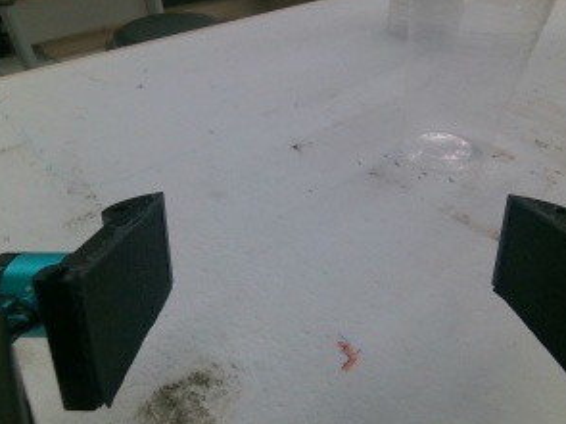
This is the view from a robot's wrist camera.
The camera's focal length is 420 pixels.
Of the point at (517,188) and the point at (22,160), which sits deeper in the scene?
the point at (22,160)
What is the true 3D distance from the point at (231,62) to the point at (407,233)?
0.246 m
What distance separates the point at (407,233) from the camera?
0.189 m
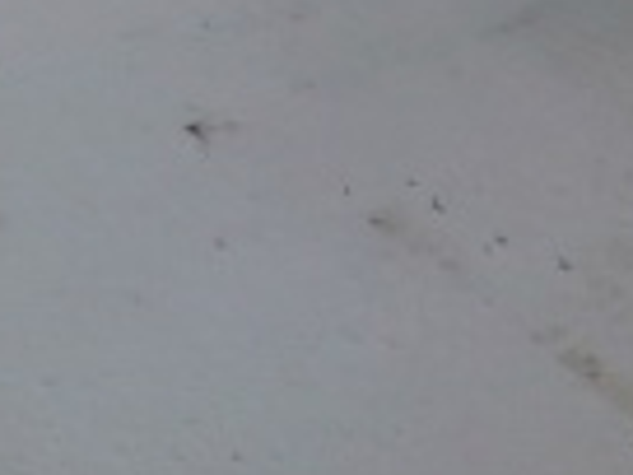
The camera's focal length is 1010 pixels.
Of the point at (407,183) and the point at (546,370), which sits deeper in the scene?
the point at (407,183)
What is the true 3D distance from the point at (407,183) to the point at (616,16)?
0.146 m
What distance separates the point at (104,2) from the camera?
0.291 m
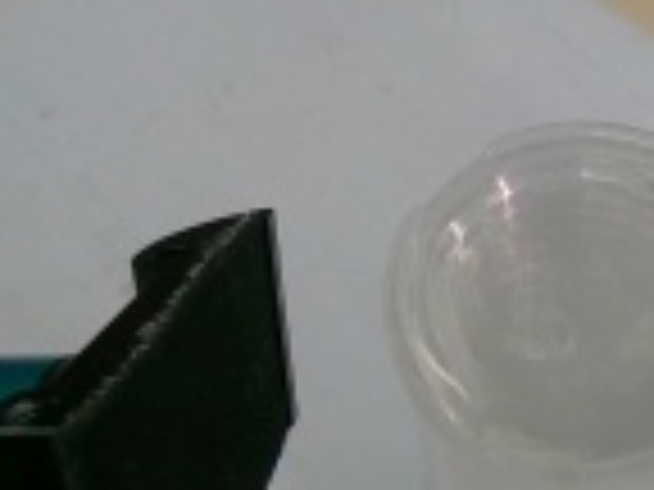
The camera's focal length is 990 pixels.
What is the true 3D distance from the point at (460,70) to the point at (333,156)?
0.060 m
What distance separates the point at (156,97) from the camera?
0.408 m
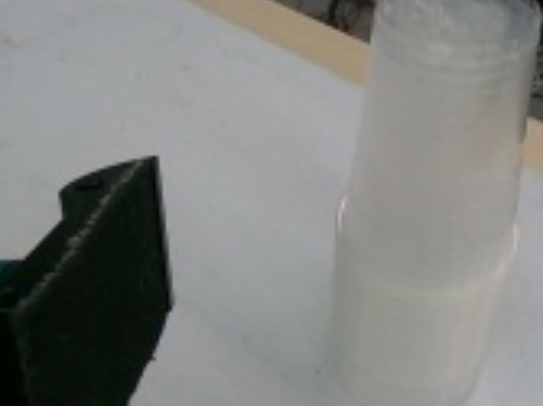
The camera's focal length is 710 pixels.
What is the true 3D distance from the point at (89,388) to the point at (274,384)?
0.247 m
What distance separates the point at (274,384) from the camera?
0.320 m
